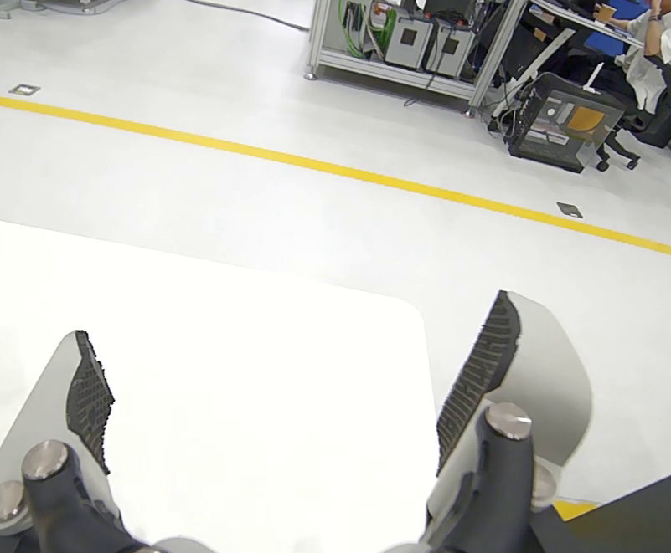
With the spot at (31,71) as zero, what's the depth of the spot at (649,128) in m?
0.70m.
With the spot at (563,322) as zero, what's the depth of the spot at (94,84) in m?
0.60m.
With the spot at (628,203) as zero, what's the depth of the spot at (264,21) in m?
1.07m.
How far off is the spot at (124,115) from whoever took this picture in m?
1.97m.
What's the straight distance from the spot at (649,128) over to the spot at (264,21) in m?
3.08m.
